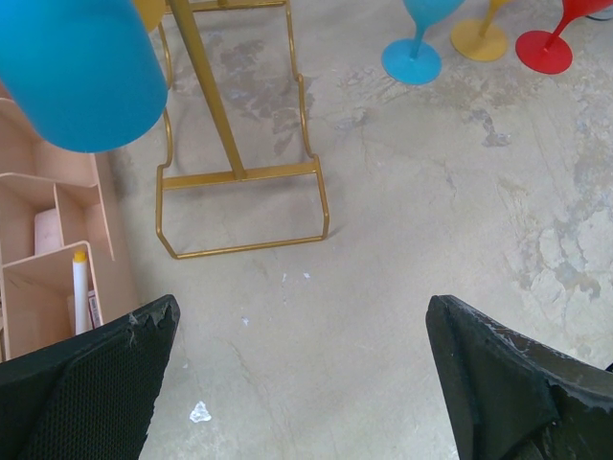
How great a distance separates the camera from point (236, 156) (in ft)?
1.17

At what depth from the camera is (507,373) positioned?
0.295ft

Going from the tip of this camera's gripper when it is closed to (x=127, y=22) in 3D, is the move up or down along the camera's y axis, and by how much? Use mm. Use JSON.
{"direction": "up", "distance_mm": 134}

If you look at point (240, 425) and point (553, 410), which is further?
point (240, 425)

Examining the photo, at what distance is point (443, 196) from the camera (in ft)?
1.42

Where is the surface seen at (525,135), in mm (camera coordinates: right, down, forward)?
(256, -110, 464)

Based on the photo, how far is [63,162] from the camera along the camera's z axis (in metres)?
0.42

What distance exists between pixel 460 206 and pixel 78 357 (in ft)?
1.32

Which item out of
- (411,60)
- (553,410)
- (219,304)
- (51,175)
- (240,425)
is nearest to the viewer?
(553,410)

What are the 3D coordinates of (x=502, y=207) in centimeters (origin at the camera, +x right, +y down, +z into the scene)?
(21.0, -2.4, 42.7)

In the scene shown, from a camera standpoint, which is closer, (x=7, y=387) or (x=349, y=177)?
(x=7, y=387)

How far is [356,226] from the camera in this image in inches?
16.51

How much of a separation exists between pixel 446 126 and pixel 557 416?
1.454 ft

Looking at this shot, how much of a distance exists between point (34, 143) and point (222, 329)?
0.27 metres

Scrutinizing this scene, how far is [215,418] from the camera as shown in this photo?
1.150ft

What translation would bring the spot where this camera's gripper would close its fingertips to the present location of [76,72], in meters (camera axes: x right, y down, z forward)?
(-0.115, -0.104, 0.061)

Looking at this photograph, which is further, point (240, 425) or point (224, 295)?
point (224, 295)

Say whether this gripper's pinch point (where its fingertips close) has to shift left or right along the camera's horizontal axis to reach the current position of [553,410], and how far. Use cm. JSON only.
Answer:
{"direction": "right", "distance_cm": 4.3}

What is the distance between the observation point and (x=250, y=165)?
44.9 centimetres

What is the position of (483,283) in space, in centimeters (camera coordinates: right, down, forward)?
(17.4, 5.2, 39.5)

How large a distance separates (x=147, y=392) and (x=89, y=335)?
3.1 centimetres

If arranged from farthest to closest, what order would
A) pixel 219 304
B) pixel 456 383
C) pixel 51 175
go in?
pixel 51 175 → pixel 219 304 → pixel 456 383

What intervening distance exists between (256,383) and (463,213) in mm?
266

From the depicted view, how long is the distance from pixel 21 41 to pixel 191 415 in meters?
0.29

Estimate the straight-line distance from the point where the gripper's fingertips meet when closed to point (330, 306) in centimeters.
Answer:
24.5

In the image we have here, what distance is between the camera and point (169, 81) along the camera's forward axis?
0.48 m

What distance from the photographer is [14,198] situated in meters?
0.36
